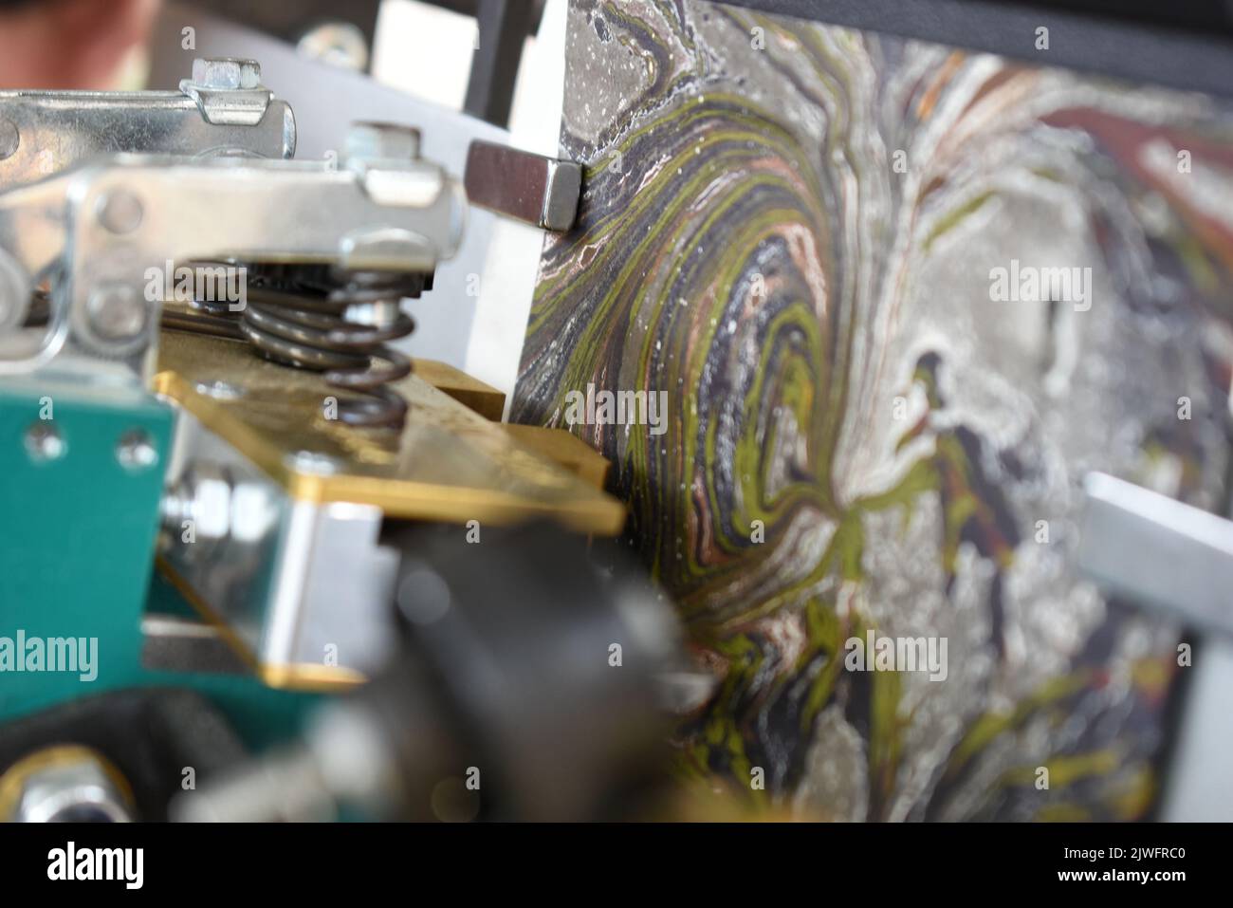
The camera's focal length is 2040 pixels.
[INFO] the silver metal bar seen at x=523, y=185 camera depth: 38.5 cm.
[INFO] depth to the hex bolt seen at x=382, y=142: 27.7 cm.
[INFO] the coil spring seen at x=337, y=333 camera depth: 29.1 cm.
